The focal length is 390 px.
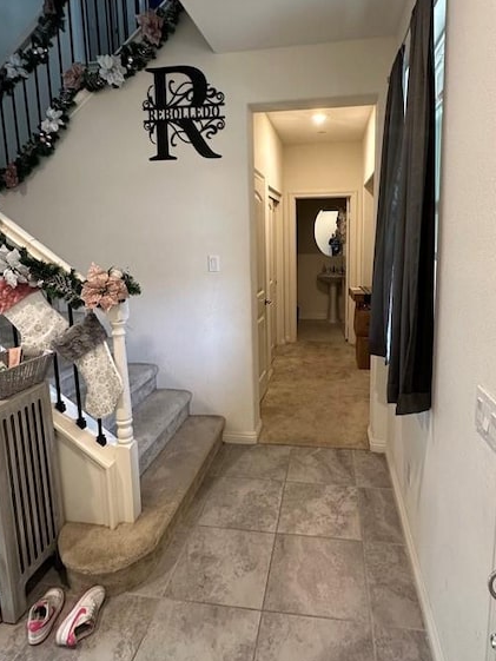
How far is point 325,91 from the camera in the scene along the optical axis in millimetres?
2291

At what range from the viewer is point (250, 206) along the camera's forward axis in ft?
8.61

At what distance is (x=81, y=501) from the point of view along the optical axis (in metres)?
2.00

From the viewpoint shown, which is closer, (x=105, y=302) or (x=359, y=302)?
(x=105, y=302)

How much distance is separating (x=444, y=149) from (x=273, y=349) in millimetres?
3955

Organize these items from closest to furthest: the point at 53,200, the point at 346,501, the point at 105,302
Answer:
1. the point at 105,302
2. the point at 346,501
3. the point at 53,200

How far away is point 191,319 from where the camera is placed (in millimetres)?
2894

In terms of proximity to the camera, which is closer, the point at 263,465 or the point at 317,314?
the point at 263,465

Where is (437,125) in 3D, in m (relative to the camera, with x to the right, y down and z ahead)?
(0.74, -0.80, 1.39)

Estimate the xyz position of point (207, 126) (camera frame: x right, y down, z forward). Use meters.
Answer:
(-0.27, -1.40, 2.52)

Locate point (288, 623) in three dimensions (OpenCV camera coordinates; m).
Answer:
(0.16, 1.13, 1.63)

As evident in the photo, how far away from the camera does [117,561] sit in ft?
5.89

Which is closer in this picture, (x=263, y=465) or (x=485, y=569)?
(x=485, y=569)

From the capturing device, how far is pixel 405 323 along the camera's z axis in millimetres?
1414

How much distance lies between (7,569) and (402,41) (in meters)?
2.99

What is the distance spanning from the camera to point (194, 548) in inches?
80.0

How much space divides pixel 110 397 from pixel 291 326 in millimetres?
4038

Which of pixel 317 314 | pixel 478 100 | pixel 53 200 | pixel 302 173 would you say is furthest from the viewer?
pixel 317 314

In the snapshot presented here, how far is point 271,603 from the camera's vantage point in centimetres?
172

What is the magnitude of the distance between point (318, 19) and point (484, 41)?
1490 millimetres

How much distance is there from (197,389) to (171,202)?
140cm

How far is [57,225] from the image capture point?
2937 mm

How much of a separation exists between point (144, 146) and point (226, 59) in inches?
31.7
